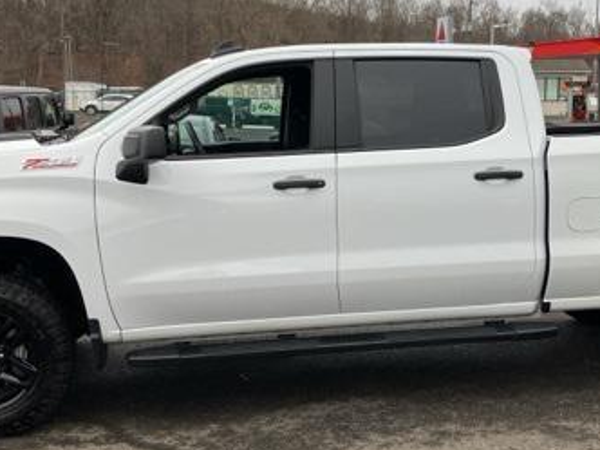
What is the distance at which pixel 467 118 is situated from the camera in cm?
490

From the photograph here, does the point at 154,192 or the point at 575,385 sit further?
the point at 575,385

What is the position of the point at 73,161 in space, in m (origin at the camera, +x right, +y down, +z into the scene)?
(-1.13, -0.32, 4.61)

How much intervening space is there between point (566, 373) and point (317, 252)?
206 centimetres

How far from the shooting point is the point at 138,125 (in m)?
4.68

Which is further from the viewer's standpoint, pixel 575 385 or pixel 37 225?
pixel 575 385

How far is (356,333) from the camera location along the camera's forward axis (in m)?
4.95

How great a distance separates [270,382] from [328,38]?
244 ft

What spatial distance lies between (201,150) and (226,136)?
0.20m

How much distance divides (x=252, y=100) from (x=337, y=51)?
55 centimetres

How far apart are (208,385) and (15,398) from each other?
1.23 metres

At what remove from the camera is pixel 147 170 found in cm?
457

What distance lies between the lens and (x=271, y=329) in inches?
190

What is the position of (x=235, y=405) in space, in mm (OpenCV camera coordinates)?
(-363, 1035, 5238)

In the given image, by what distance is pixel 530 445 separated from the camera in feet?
14.8

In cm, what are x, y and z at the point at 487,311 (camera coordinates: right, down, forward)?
(104, 48, 497)

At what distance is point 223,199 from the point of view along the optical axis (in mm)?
4642

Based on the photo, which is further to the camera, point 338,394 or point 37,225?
point 338,394

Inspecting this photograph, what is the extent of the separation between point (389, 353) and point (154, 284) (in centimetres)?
217

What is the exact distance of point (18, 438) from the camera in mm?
4812

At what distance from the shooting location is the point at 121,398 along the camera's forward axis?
543 centimetres
